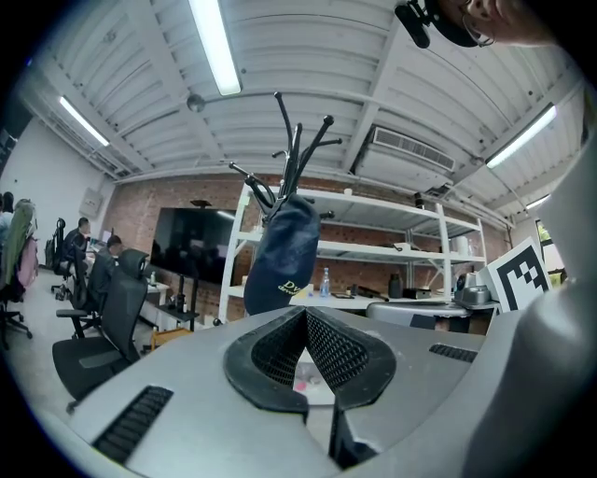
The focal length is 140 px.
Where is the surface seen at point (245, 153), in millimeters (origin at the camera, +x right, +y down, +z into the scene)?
(-882, -1353, 1968)

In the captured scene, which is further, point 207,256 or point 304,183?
point 304,183

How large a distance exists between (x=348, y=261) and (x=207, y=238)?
1534mm

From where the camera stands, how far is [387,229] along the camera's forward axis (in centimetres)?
171.2

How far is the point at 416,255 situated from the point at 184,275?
212.8cm

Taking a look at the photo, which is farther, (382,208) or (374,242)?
(374,242)

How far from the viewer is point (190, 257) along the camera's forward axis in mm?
1145

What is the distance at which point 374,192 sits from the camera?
74.45 inches

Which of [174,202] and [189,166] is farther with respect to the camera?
[189,166]

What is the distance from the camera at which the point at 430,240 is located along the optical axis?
66.59 inches

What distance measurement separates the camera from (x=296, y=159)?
1.351ft

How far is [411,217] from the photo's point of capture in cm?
125.4

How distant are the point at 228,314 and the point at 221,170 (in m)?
1.979

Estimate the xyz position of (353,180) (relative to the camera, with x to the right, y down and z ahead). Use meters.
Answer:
(0.735, -0.817, 1.849)

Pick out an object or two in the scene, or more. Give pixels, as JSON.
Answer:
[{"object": "cap", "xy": [284, 252]}]

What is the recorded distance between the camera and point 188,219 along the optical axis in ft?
4.027

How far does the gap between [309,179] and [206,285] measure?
75.85 inches

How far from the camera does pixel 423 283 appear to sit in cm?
152.9
